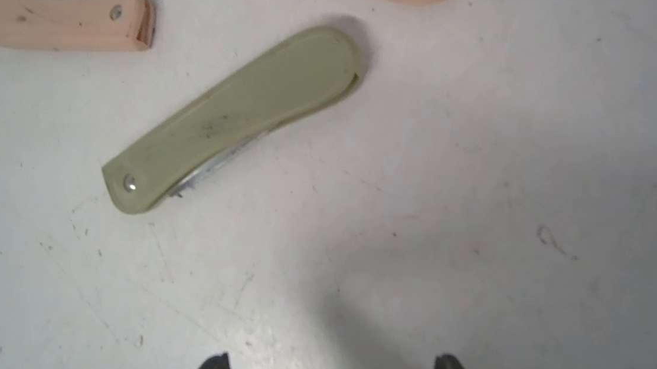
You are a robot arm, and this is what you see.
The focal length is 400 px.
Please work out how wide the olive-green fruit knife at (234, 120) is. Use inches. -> 0.9 in
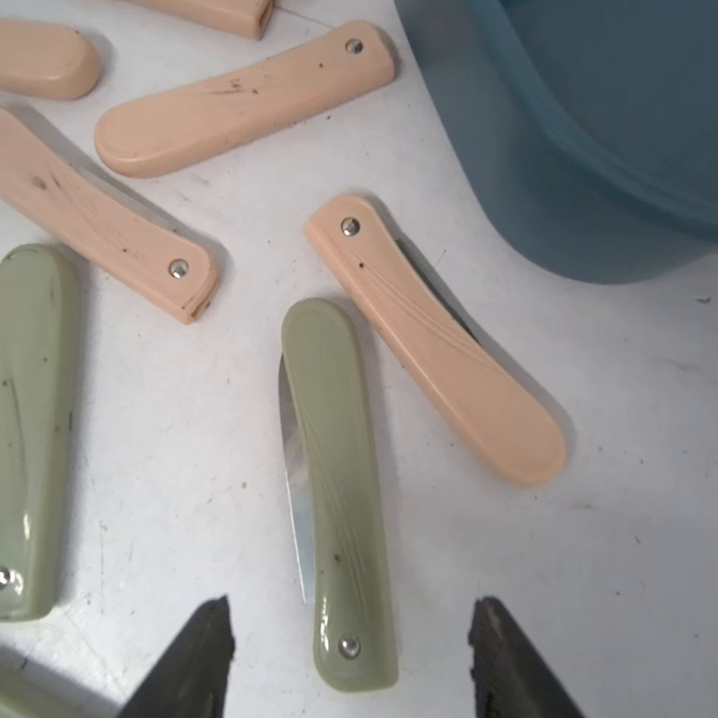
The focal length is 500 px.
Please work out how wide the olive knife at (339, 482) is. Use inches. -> 1.0 in
